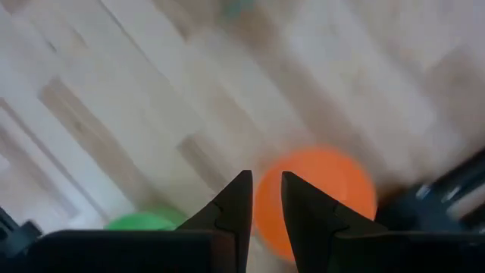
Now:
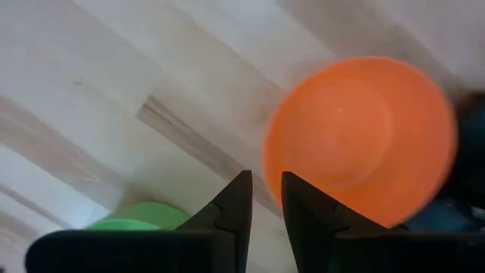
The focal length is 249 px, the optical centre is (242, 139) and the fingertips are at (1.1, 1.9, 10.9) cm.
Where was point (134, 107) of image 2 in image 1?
[176, 141]
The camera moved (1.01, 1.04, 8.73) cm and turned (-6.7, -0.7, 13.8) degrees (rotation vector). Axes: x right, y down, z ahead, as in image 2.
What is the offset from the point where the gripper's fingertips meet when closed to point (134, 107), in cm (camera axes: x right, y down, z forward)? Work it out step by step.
Same point in image 1: (176, 141)
Lens distortion: small
Corrected for the turn = (176, 141) rotated by (6.7, 0.7, -13.8) degrees = (178, 127)
Parallax in x = 178 - 134 = 44 px
Pixels from centre = 178 - 242 = -64 px
Depth = (focal length × move right - pixels from centre × move ahead) / parallax = (249 × 1.01 - (-64) × 8.73) / 44 = (251.49 - (-558.72)) / 44 = 810.21 / 44 = 18.4 cm
Right of the camera = (x - centre x) × depth / focal length = (134 - 242) × 18.4 / 249 = -8.0 cm
Down from the camera = (y - centre y) × depth / focal length = (107 - 139) × 18.4 / 249 = -2.4 cm
Offset = (right, down, depth) - fingertips = (-8.0, -2.4, 18.4) - (1.1, 1.9, 10.9) = (-9.1, -4.3, 7.5) cm
Is that point where the fingertips would close? no
